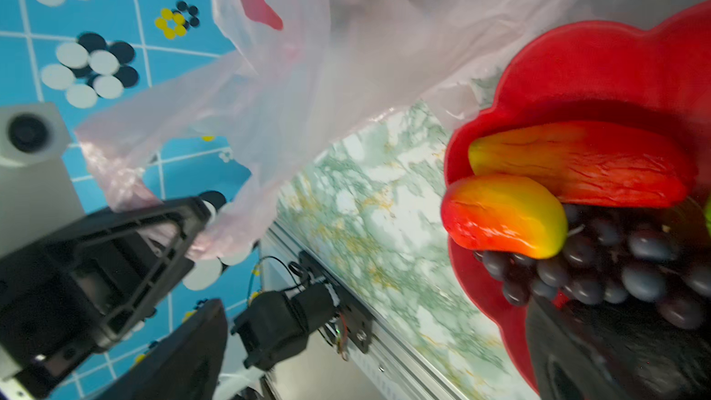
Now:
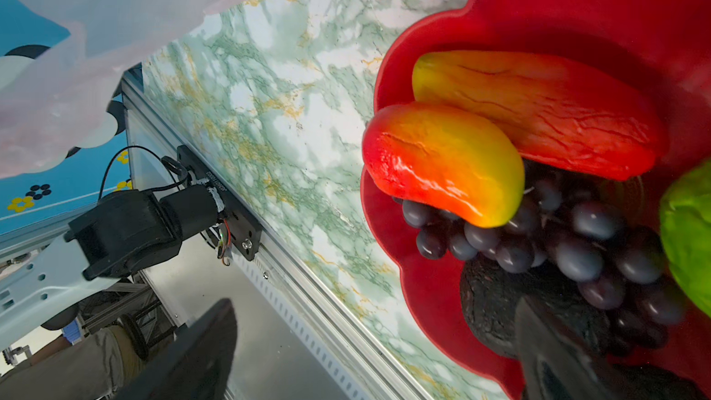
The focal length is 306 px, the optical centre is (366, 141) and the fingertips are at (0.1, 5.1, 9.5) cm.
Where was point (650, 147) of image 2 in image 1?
[671, 174]
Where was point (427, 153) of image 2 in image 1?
[484, 209]
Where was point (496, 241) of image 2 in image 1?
[567, 277]
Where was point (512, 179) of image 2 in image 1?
[552, 217]
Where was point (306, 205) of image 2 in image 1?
[408, 287]
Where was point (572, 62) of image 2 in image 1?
[589, 122]
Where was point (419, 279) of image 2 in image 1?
[520, 336]
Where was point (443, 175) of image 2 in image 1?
[498, 222]
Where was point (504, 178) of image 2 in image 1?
[544, 217]
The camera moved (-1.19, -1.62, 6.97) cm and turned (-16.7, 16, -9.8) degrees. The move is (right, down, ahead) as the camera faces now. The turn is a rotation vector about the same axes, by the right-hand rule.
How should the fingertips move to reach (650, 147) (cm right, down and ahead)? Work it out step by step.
In image 1: (671, 174)
Lens distortion: small
Corrected for the turn = (671, 174) rotated by (16.7, -16, 9.8) degrees = (533, 122)
Disparity in x = 533 − 650 = -117 px
Pixels from centre = 533 − 366 = 167 px
Depth = (focal length × move right − pixels from centre × move ahead) ÷ disparity = (306 × (-1.19) − 167 × 6.97) ÷ (-117) = (-364.14 − 1163.99) ÷ (-117) = -1528.13 ÷ (-117) = 13.1 cm
Right of the camera = (x − centre x) × depth ÷ focal length = (650 − 366) × 13.1 ÷ 306 = 12.2 cm
Down from the camera = (y − centre y) × depth ÷ focal length = (147 − 141) × 13.1 ÷ 306 = 0.3 cm
Offset = (right, down, depth) − fingertips = (12.2, 0.3, 13.1) − (0.1, 5.1, 9.5) = (12.1, -4.8, 3.6) cm
Between the fingers? no
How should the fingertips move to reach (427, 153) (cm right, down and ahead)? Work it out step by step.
In image 1: (484, 209)
Lens distortion: small
Corrected for the turn = (484, 209) rotated by (16.7, -16, 9.8) degrees = (387, 128)
Disparity in x = 387 − 427 = -40 px
Pixels from centre = 387 − 366 = 21 px
Depth = (focal length × move right − pixels from centre × move ahead) ÷ disparity = (306 × (-1.19) − 21 × 6.97) ÷ (-40) = (-364.14 − 146.37) ÷ (-40) = -510.51 ÷ (-40) = 12.8 cm
Right of the camera = (x − centre x) × depth ÷ focal length = (427 − 366) × 12.8 ÷ 306 = 2.6 cm
Down from the camera = (y − centre y) × depth ÷ focal length = (153 − 141) × 12.8 ÷ 306 = 0.5 cm
Offset = (right, down, depth) − fingertips = (2.6, 0.5, 12.8) − (0.1, 5.1, 9.5) = (2.5, -4.6, 3.3) cm
Between the fingers? no
